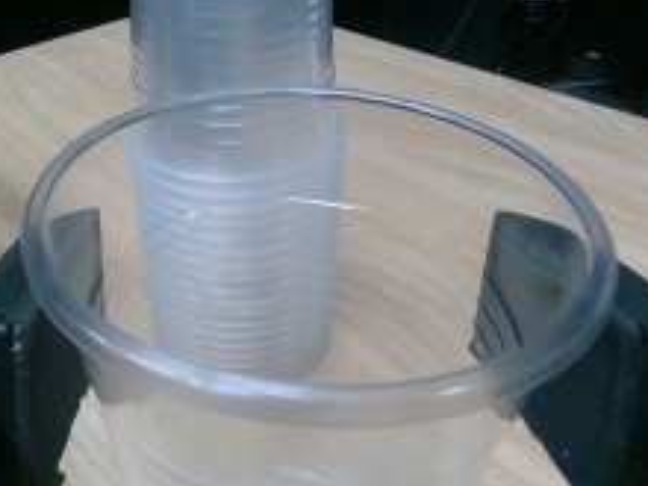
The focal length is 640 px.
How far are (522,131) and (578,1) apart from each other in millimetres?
1562

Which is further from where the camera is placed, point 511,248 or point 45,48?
point 45,48

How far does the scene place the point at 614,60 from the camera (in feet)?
5.799

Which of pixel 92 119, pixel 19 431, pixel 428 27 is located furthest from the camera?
pixel 428 27

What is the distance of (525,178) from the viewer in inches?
3.44

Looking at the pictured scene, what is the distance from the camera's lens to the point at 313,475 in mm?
62

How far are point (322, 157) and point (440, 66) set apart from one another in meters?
0.417

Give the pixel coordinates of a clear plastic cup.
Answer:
(296, 363)

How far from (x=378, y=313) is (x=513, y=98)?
1.238ft

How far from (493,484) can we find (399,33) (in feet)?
4.256

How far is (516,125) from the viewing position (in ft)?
1.364

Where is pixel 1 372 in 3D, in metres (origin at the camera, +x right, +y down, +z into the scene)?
(-0.030, 0.012, 0.057)

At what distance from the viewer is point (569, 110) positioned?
1.434 feet

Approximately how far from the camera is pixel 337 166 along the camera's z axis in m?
0.099

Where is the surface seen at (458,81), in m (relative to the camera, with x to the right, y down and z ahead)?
(0.093, -0.115, 0.470)

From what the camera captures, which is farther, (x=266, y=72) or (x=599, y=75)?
(x=599, y=75)

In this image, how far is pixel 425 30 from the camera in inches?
55.46

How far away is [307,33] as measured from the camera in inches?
6.62
